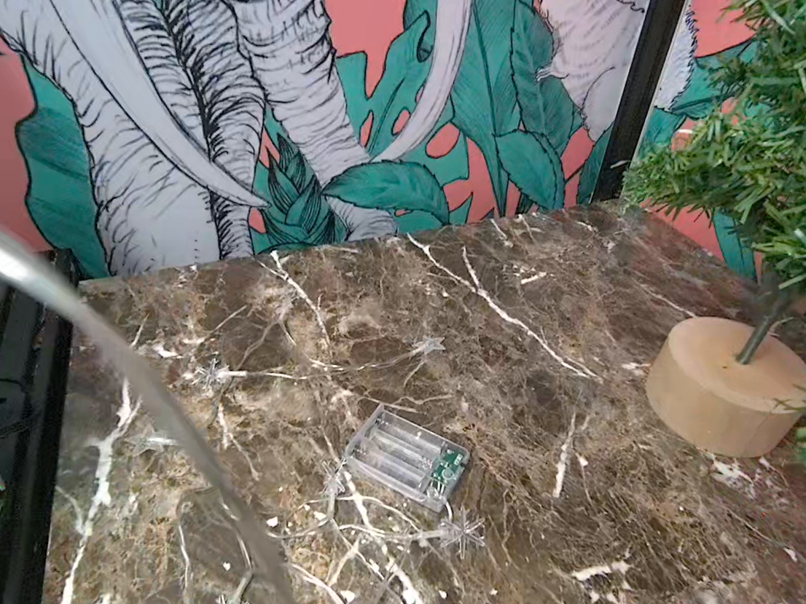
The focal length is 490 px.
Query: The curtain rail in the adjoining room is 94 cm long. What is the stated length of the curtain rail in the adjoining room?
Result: 94 cm
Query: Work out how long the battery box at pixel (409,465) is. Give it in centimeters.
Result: 8.2 centimetres
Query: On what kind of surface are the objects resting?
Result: They are resting on a brown marble-patterned surface with white veins.
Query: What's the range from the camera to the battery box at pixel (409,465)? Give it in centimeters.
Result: 35.2 centimetres
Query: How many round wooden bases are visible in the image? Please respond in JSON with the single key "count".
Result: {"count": 1}
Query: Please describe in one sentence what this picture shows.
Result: A clear battery case with star-shaped string lights lies on a brown marbled surface, near a small artificial tree and in front of a colourful backdrop with an elephant and leaves.
